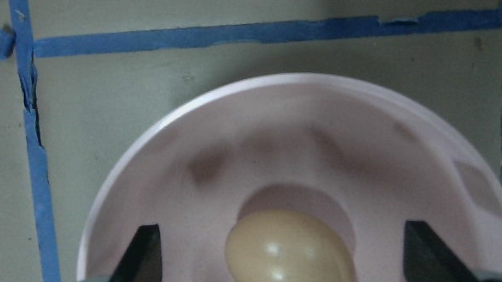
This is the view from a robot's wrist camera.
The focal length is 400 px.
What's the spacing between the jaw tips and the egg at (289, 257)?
Approximately 0.013 m.

